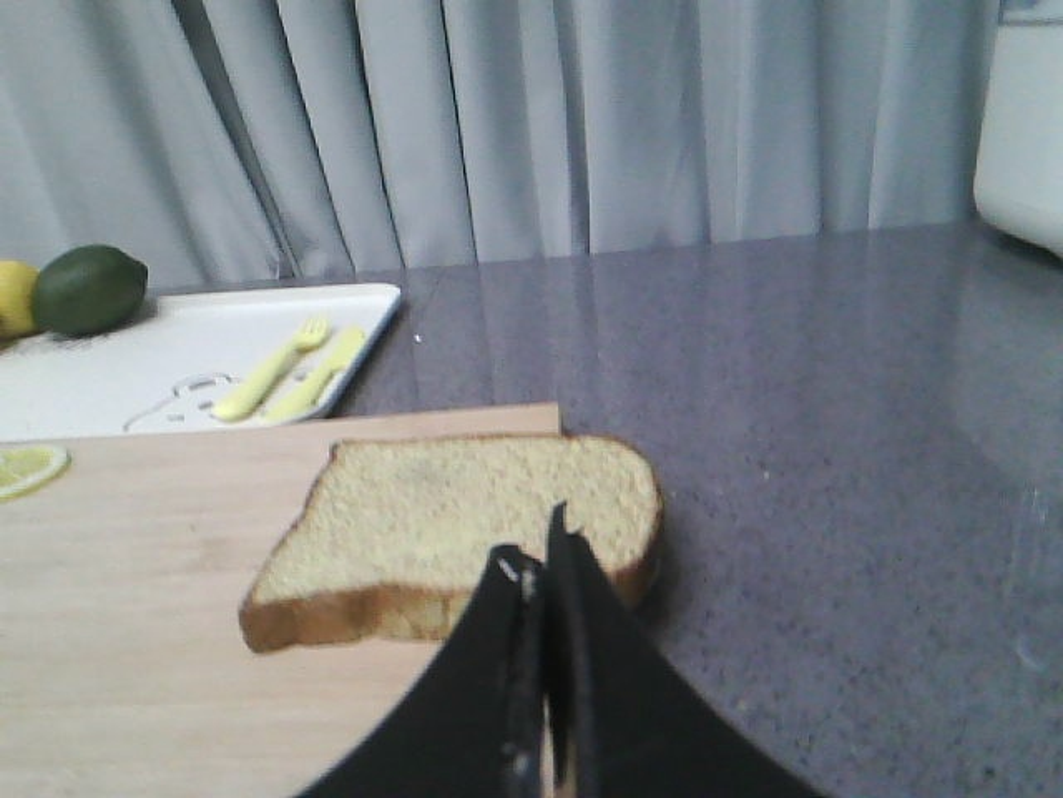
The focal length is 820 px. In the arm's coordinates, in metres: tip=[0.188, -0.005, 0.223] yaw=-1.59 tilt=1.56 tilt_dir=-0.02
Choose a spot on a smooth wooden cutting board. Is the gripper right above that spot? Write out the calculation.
Smooth wooden cutting board: at (135, 690)
Where the gripper would land: below the image
Offset right in the image ≈ -0.140 m
Offset up in the image ≈ 0.110 m
Image right, in the arm's axes = (cos(yaw), sin(yaw)) = (cos(-1.59), sin(-1.59)) = (-0.019, -1.000)
Image up, in the arm's axes = (-sin(yaw), cos(yaw)) = (1.000, -0.019)
Move = offset right × image right + offset up × image up = -0.140 × (-0.019, -1.000) + 0.110 × (1.000, -0.019) = (0.113, 0.138) m
Goal = tip + move = (0.188, -0.005) + (0.113, 0.138) = (0.301, 0.133) m
Distance to move = √(0.113² + 0.138²) = 0.178 m
Lined up (within 0.02 m)? 0.178 ≥ 0.02, so no
